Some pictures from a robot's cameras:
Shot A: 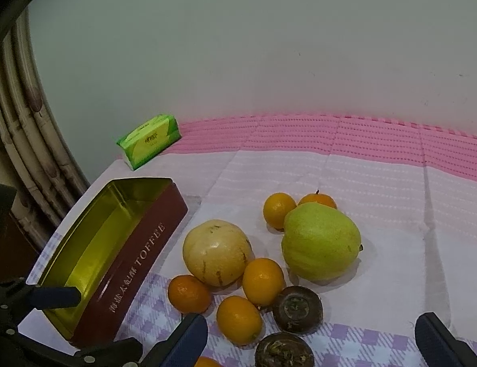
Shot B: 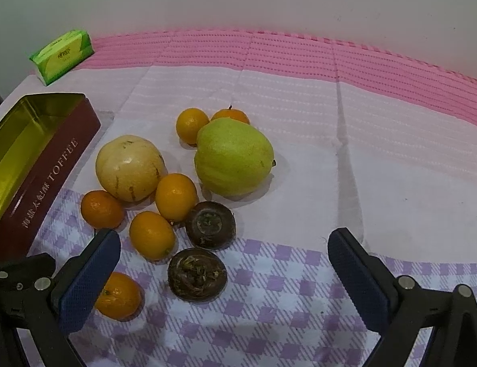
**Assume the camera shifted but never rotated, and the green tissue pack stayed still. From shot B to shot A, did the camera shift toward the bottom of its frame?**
no

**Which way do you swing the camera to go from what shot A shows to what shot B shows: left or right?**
right

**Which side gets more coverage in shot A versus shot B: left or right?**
left

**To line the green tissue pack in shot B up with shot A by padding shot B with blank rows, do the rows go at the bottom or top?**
top

